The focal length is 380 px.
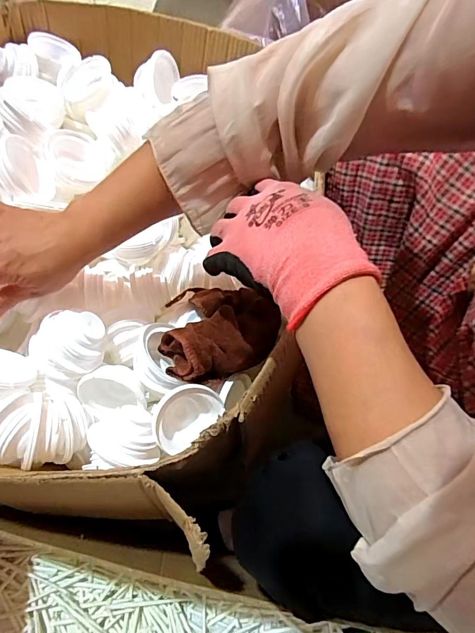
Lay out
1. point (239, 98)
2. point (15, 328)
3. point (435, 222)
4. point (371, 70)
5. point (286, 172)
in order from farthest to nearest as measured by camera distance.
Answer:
point (435, 222) > point (15, 328) > point (286, 172) > point (239, 98) > point (371, 70)

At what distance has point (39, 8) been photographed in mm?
571

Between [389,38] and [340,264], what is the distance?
13.6 centimetres

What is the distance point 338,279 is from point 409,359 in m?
0.06

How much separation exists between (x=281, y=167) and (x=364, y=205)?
0.17 m

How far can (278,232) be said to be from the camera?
0.926 feet

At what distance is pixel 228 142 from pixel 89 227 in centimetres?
14.0

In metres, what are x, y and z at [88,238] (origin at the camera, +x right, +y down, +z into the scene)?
(-0.142, -0.068, 0.353)

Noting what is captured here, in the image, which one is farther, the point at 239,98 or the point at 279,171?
the point at 279,171

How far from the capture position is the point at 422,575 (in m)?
0.20

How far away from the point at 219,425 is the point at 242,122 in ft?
0.79

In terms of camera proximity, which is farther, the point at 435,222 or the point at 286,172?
the point at 435,222

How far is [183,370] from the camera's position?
0.35 m

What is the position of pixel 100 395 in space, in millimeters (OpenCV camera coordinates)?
(-160, 93, 408)

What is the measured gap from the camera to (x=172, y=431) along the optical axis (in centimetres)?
37.8

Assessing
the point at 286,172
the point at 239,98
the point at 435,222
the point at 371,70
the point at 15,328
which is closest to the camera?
the point at 371,70

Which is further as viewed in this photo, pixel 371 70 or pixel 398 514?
pixel 371 70

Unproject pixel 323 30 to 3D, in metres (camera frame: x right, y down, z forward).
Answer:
(0.052, -0.189, 0.308)

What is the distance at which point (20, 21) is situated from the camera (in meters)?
0.56

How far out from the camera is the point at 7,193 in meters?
0.44

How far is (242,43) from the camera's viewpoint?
0.62 metres

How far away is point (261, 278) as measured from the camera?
0.947 feet

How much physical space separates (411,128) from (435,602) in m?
0.29
